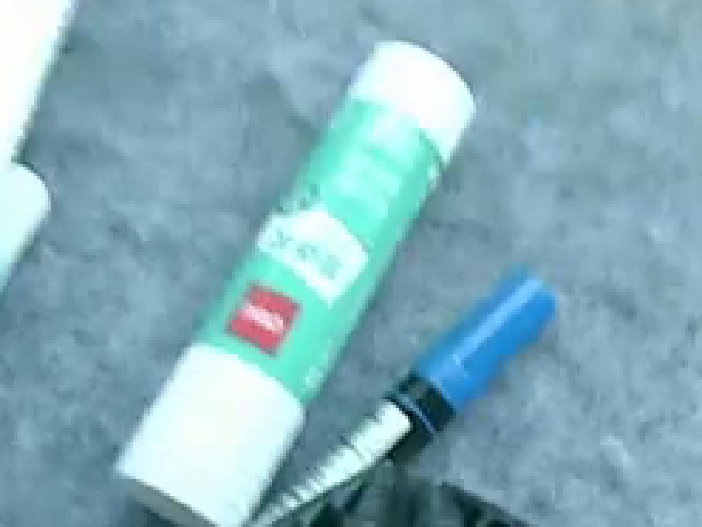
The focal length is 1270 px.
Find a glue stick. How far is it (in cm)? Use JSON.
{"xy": [304, 287], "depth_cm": 18.4}
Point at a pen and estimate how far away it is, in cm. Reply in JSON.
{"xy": [462, 358], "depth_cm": 19.3}
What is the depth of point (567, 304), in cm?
20.7
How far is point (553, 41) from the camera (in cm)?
22.6
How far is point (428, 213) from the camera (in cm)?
20.9
